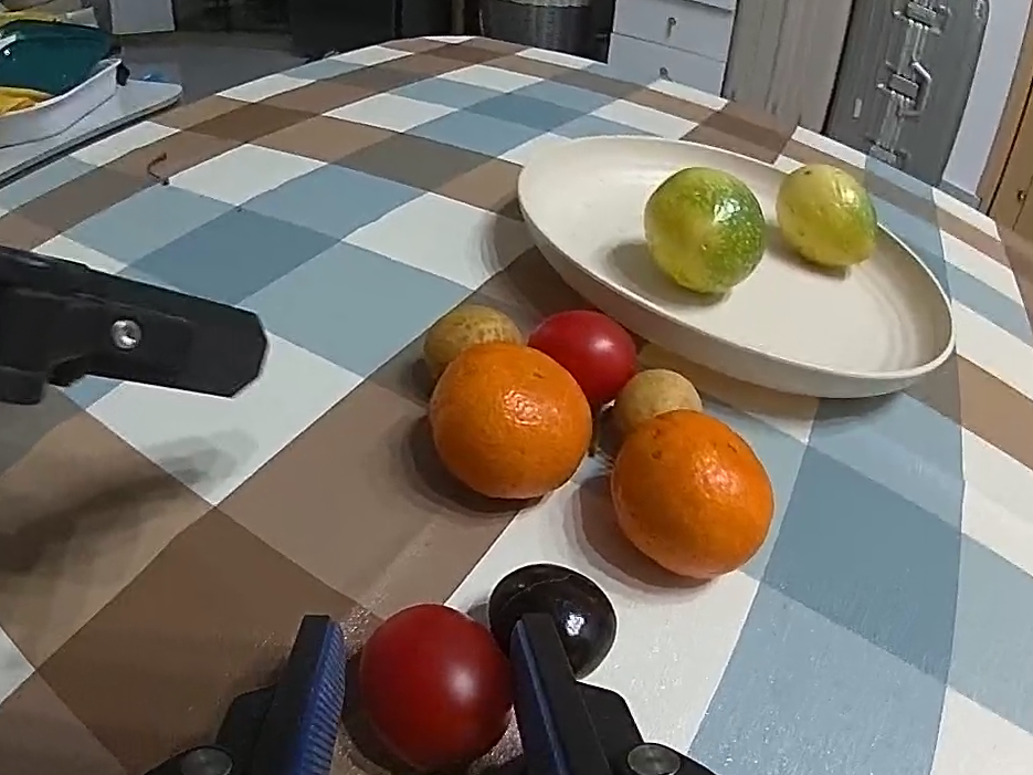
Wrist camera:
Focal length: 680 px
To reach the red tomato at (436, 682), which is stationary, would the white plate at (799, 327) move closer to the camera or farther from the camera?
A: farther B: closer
B: closer
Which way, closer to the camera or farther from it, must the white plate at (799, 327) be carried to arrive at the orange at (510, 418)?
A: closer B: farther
A: closer
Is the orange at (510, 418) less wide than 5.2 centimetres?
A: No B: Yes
B: Yes
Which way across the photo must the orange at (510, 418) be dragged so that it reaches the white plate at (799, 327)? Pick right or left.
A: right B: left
A: right
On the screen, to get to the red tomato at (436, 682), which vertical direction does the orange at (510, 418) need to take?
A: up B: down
B: down
